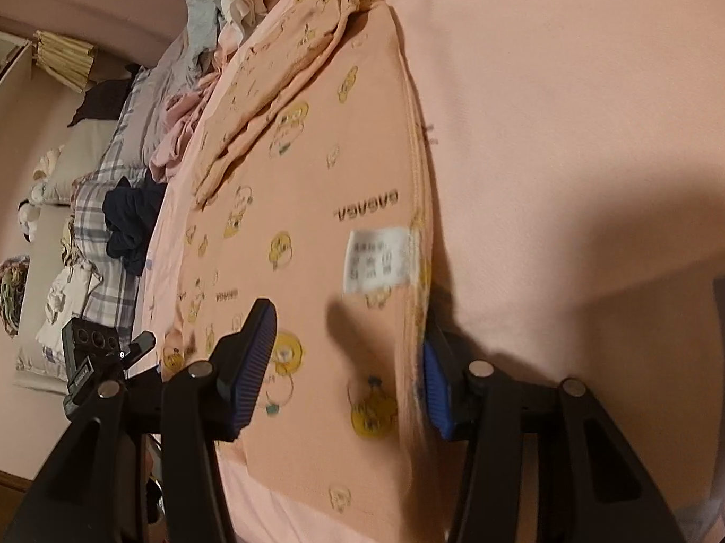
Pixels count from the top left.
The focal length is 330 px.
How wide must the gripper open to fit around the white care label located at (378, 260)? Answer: Just about 1.0 inches.
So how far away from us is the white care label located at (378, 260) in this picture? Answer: Roughly 4.9 inches.
